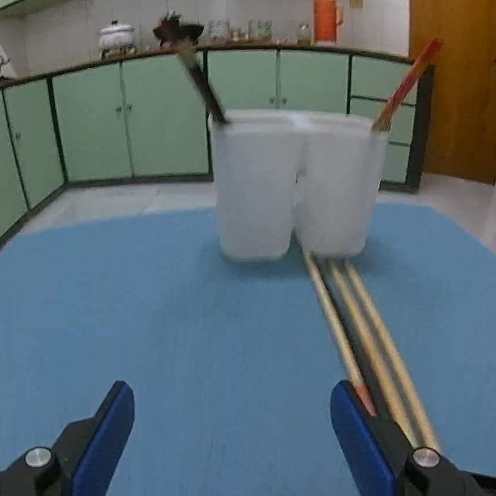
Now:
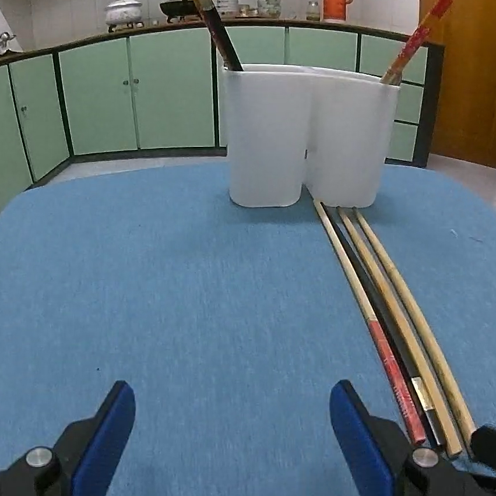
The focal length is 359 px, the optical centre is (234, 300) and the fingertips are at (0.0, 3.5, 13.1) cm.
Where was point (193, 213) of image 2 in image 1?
[184, 264]
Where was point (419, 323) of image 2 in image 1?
[404, 381]
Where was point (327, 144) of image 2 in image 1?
[316, 196]
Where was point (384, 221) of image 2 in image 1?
[374, 270]
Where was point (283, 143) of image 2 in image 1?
[271, 197]
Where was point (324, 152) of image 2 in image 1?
[313, 204]
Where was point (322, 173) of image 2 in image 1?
[311, 225]
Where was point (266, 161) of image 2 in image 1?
[254, 215]
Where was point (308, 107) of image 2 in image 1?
[296, 161]
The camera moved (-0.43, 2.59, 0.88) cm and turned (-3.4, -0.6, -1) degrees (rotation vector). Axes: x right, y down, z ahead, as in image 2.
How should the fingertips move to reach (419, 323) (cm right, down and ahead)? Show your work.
In image 1: (404, 381)
Lens distortion: too large to triangulate
Estimated depth ≈ 18.9 cm
Right of the camera ≈ 10.8 cm
Down from the camera ≈ 1.3 cm
Offset = (right, down, depth) - fingertips = (10.8, 1.3, 18.9) - (0.0, 3.5, 13.1) = (10.8, -2.2, 5.8) cm
Would the fingertips close on that exact spot? no
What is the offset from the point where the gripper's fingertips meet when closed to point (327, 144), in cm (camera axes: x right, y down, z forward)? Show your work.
In image 1: (316, 196)
Lens distortion: too large to triangulate
Estimated depth ≈ 26.9 cm
Right of the camera ≈ 7.7 cm
Down from the camera ≈ -12.8 cm
Offset = (right, down, depth) - fingertips = (7.7, -12.8, 26.9) - (0.0, 3.5, 13.1) = (7.7, -16.3, 13.8) cm
Would the fingertips close on that exact spot? no
